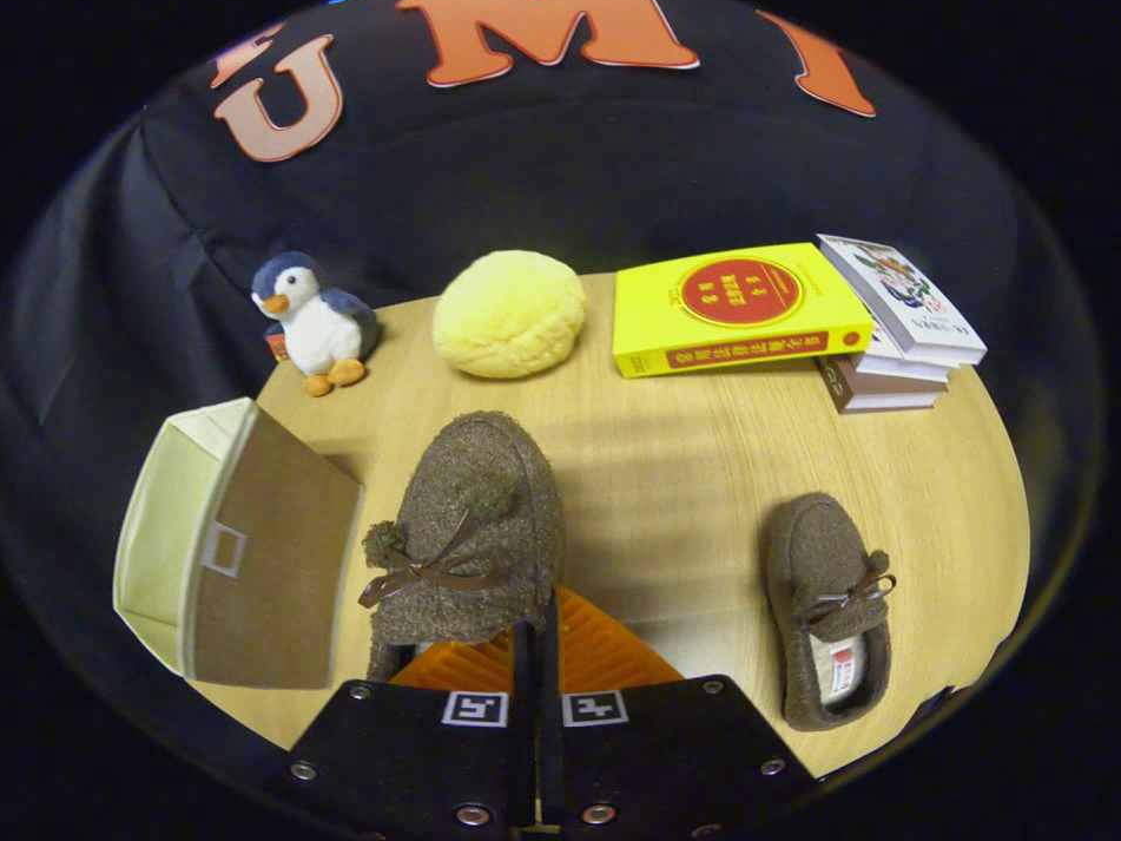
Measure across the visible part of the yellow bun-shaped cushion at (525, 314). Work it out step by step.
Physical size ≈ 14.8 cm
Edges: (434, 314), (584, 314)
Apparent size = 584 - 434 = 150 px
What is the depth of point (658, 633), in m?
0.24
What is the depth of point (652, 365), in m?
0.36
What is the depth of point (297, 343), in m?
0.43
